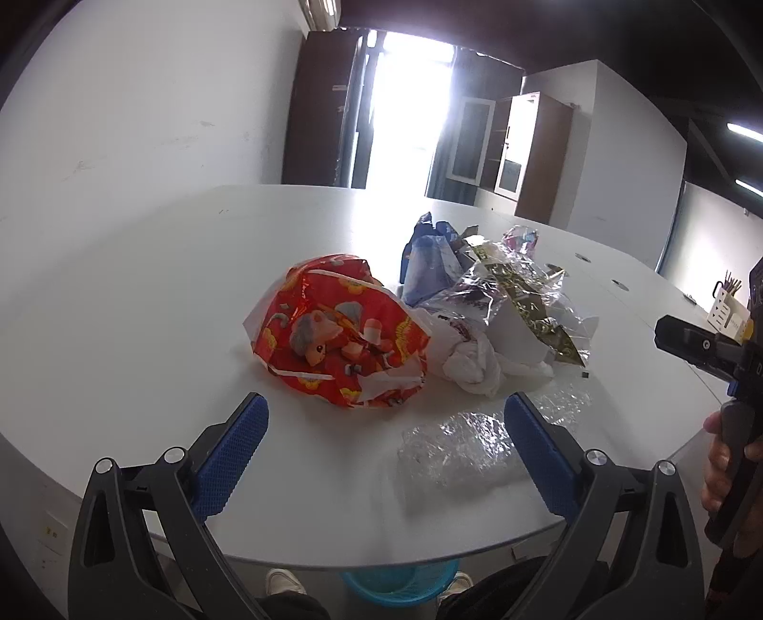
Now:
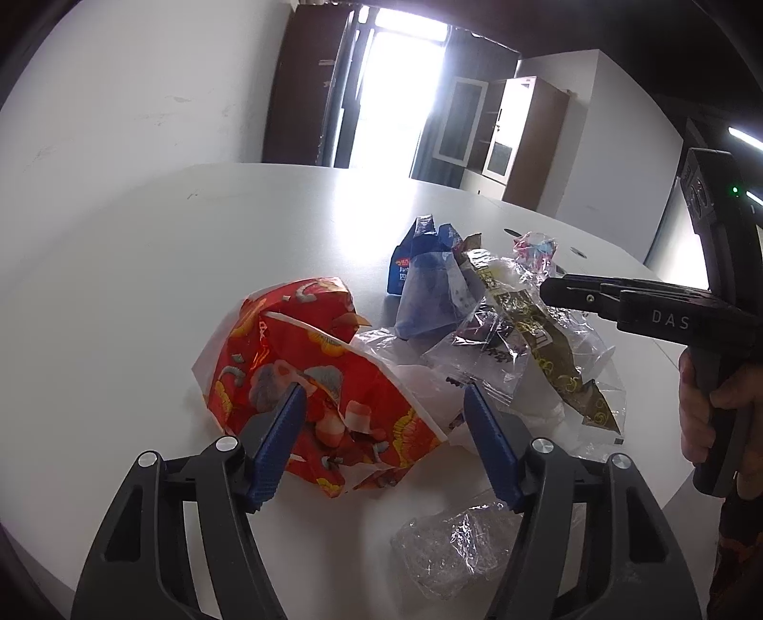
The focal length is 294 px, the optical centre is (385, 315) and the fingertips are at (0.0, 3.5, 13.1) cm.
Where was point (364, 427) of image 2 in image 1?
[376, 339]
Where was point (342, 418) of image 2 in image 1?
[361, 336]
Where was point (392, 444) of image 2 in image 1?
[396, 345]
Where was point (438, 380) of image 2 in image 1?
[431, 314]
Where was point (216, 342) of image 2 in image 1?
[265, 301]
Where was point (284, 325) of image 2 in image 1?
[322, 277]
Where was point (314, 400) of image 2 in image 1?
[341, 335]
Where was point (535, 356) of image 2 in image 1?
[515, 304]
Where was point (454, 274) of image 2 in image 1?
[447, 252]
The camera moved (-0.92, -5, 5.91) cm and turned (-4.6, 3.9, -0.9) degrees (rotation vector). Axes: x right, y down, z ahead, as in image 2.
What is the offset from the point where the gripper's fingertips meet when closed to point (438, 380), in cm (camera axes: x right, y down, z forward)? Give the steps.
Same point in image 1: (431, 314)
Lens distortion: small
Without the rotation = (431, 314) rotated by (4.6, -3.9, 0.9) degrees = (411, 291)
Disparity in y = 291 − 380 = -89 px
Pixels from centre = 291 − 315 = -24 px
Depth = (focal length × move down − pixels from centre × move ahead) / disparity = (294 × (-5) − (-24) × 5.91) / (-89) = (-1470 − (-141.84)) / (-89) = -1328.16 / (-89) = 14.9 cm
Right of the camera ≈ 2.8 cm
Down from the camera ≈ 3.4 cm
From the fingertips = (right, down, depth) − fingertips = (2.8, 3.4, 14.9) − (0.0, 3.5, 13.1) = (2.8, -0.1, 1.8) cm
Between the fingers? no
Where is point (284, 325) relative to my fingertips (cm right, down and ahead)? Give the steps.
Same point in image 1: (322, 277)
Lens distortion: small
Without the rotation = (322, 277) rotated by (4.6, -3.9, 0.9) degrees = (300, 251)
Disparity in y = 251 − 325 = -74 px
Pixels from centre = 251 − 315 = -64 px
Depth = (focal length × move down − pixels from centre × move ahead) / disparity = (294 × (-5) − (-64) × 5.91) / (-74) = (-1470 − (-378.24)) / (-74) = -1091.76 / (-74) = 14.8 cm
Right of the camera ≈ -5.3 cm
Down from the camera ≈ 0.5 cm
From the fingertips = (right, down, depth) − fingertips = (-5.3, 0.5, 14.8) − (0.0, 3.5, 13.1) = (-5.3, -3.0, 1.7) cm
Between the fingers? no
